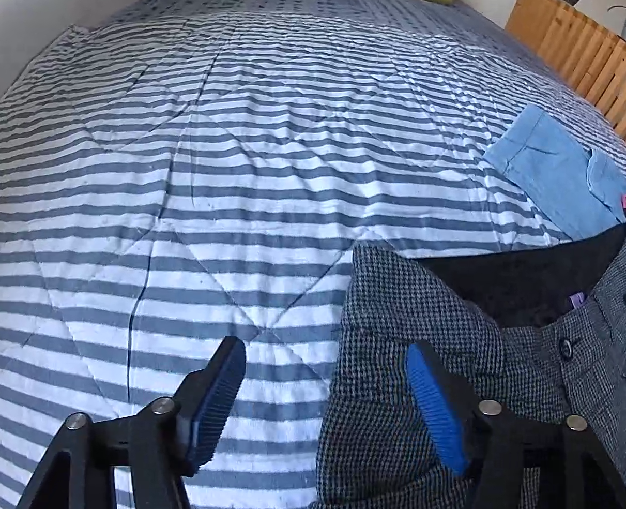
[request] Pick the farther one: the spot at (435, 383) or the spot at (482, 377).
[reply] The spot at (482, 377)
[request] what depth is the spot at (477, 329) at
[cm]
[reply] 17.5cm
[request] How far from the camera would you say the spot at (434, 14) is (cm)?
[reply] 75.4cm
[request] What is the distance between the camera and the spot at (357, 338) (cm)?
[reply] 17.3cm
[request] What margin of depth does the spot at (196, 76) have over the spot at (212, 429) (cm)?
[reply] 25.6cm
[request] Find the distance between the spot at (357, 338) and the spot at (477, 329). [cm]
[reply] 7.7cm
